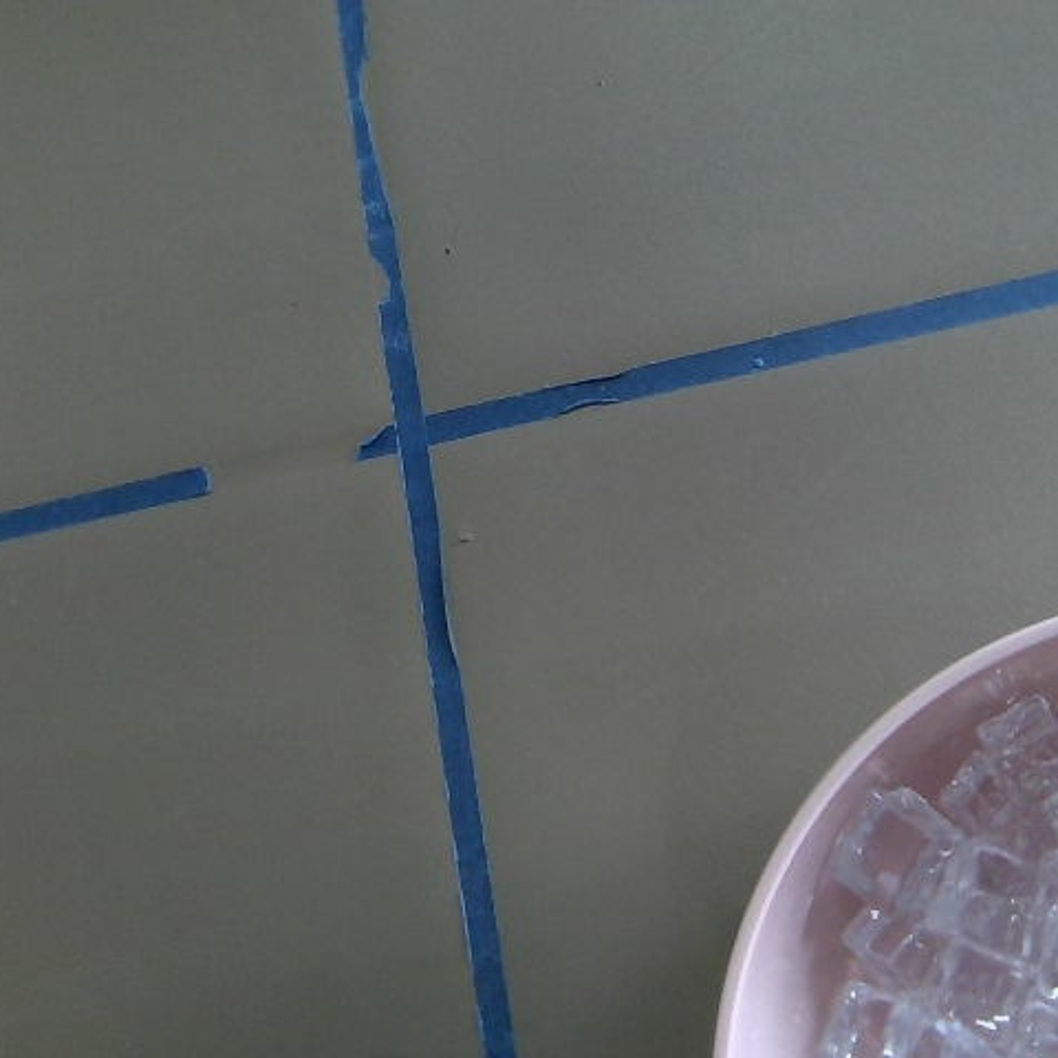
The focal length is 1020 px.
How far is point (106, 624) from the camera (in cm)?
34.0
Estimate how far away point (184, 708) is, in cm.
33.2
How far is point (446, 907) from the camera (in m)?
0.311
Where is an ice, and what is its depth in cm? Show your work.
Pixel: (898, 838)
Endpoints: (862, 895), (924, 802)
Span in the image = √((924 - 862)² + (895 - 802)²) = 112 px
Real span ≈ 2.8 cm
Depth = focal length · real span / span in the image = 1020 · 2.8 / 112 = 25.5 cm
